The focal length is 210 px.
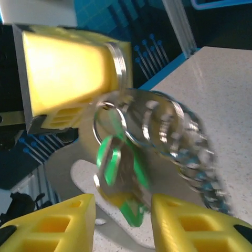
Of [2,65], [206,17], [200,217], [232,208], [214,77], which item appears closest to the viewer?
[200,217]

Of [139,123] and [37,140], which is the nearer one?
[139,123]

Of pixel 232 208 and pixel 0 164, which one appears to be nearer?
pixel 232 208

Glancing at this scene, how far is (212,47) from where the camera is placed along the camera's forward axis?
2.478 ft

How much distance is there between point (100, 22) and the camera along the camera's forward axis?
0.69m

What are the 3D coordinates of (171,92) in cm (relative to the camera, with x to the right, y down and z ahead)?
(15.0, -11.0, 68.7)

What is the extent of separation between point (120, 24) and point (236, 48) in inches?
15.46

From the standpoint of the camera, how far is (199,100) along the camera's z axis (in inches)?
23.25

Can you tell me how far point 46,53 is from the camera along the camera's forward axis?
7.7cm

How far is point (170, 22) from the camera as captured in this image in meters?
0.79

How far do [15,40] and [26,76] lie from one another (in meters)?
0.03

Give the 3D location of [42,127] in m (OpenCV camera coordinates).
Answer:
(-0.043, 0.001, 0.105)

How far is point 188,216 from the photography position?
0.233ft

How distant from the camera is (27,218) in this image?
0.07 meters

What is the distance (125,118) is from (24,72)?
52 mm

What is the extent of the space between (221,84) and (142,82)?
326mm

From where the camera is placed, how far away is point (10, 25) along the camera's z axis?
0.389 feet
